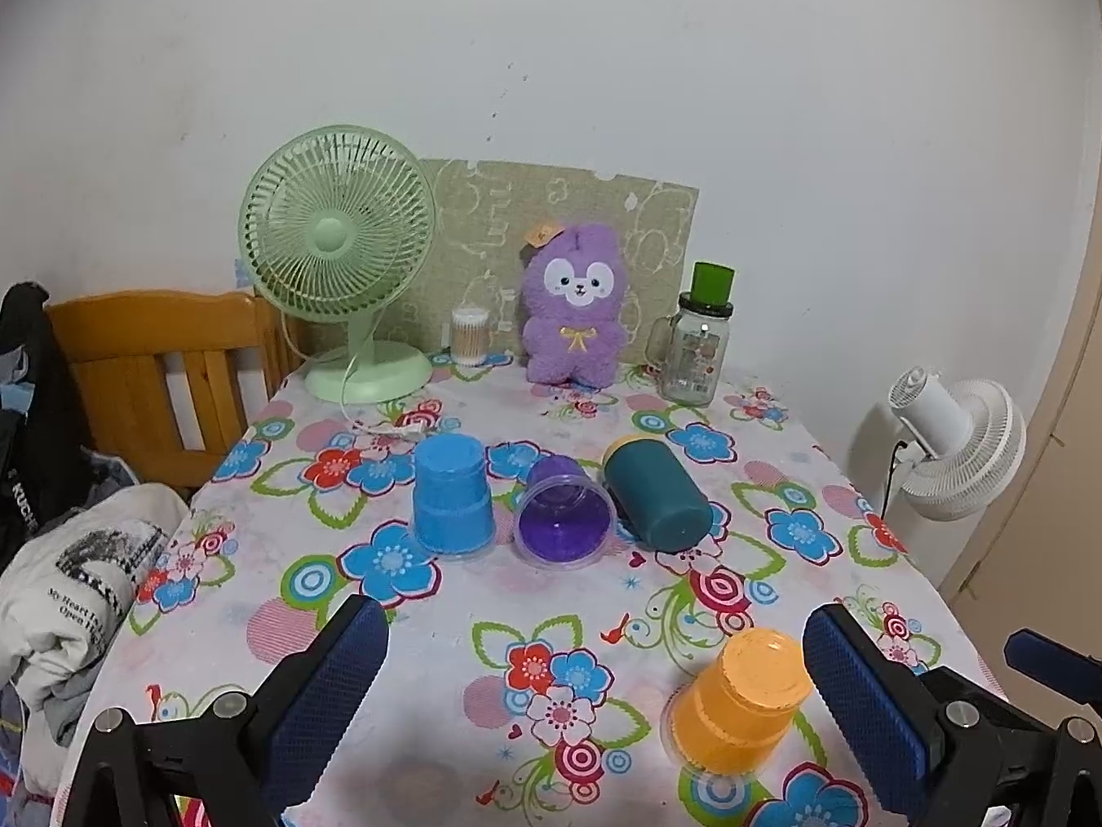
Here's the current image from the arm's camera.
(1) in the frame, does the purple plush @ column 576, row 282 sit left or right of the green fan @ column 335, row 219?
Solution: Right
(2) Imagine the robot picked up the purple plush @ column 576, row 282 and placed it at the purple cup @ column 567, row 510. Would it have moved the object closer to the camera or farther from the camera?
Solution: Closer
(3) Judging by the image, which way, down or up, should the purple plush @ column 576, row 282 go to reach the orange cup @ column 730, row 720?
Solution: Down
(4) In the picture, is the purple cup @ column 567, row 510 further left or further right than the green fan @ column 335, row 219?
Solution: Right
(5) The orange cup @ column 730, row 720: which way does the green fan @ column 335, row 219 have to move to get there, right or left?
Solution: Right
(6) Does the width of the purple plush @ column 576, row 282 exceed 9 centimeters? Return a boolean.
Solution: True
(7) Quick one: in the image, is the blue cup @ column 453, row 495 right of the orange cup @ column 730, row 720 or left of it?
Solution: Left
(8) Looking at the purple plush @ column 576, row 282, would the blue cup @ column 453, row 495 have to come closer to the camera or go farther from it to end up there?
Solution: Farther
